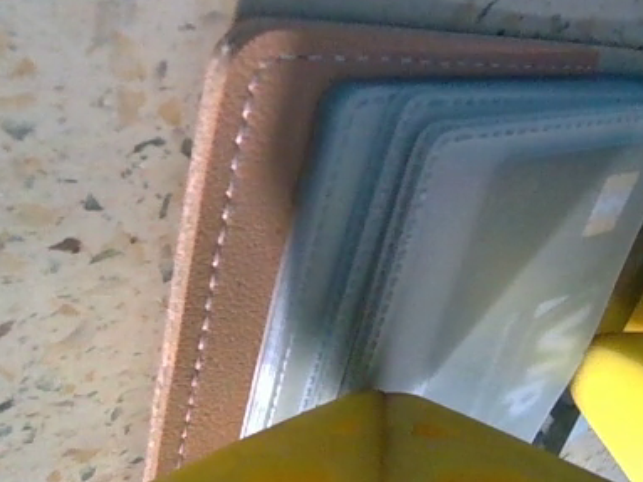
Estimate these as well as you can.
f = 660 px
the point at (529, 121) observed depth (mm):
80
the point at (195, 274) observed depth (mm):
74
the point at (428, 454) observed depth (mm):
73
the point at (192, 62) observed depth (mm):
61
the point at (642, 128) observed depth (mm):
94
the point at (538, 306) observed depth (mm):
105
